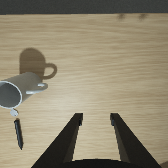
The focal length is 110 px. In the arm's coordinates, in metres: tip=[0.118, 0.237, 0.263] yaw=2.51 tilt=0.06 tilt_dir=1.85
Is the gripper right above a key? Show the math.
Key: pixel (14, 112)
Spot straight below the gripper: (93, 76)
Error right in the image ≈ -0.259 m
Error up in the image ≈ -0.115 m
Image right, in the arm's axes = (cos(yaw), sin(yaw)) = (cos(2.51), sin(2.51)) = (-0.807, 0.590)
Image up, in the arm's axes = (-sin(yaw), cos(yaw)) = (-0.590, -0.807)
Move = error right × image right + error up × image up = -0.259 × (-0.807, 0.590) + (-0.115) × (-0.590, -0.807) = (0.277, -0.060) m
New position = tip + move = (0.118, 0.237) + (0.277, -0.060) = (0.395, 0.177) m
Length of the move = √(0.277² + (-0.060)²) = 0.283 m
Lined up (within 0.02 m)? 0.283 ≥ 0.02, so no
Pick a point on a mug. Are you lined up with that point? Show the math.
Mug: pixel (11, 94)
Spot straight below the gripper: (93, 76)
Error right in the image ≈ -0.216 m
Error up in the image ≈ -0.032 m
Image right, in the arm's axes = (cos(yaw), sin(yaw)) = (cos(2.51), sin(2.51)) = (-0.807, 0.590)
Image up, in the arm's axes = (-sin(yaw), cos(yaw)) = (-0.590, -0.807)
Move = error right × image right + error up × image up = -0.216 × (-0.807, 0.590) + (-0.032) × (-0.590, -0.807) = (0.193, -0.102) m
New position = tip + move = (0.118, 0.237) + (0.193, -0.102) = (0.311, 0.135) m
Length of the move = √(0.193² + (-0.102)²) = 0.218 m
Lined up (within 0.02 m)? 0.218 ≥ 0.02, so no
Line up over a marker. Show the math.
Marker: pixel (18, 133)
Spot straight below the gripper: (93, 76)
Error right in the image ≈ -0.256 m
Error up in the image ≈ -0.192 m
Image right, in the arm's axes = (cos(yaw), sin(yaw)) = (cos(2.51), sin(2.51)) = (-0.807, 0.590)
Image up, in the arm's axes = (-sin(yaw), cos(yaw)) = (-0.590, -0.807)
Move = error right × image right + error up × image up = -0.256 × (-0.807, 0.590) + (-0.192) × (-0.590, -0.807) = (0.320, 0.004) m
New position = tip + move = (0.118, 0.237) + (0.320, 0.004) = (0.438, 0.241) m
Length of the move = √(0.320² + 0.004²) = 0.320 m
Lined up to begin with (within 0.02 m)? 0.320 ≥ 0.02, so no
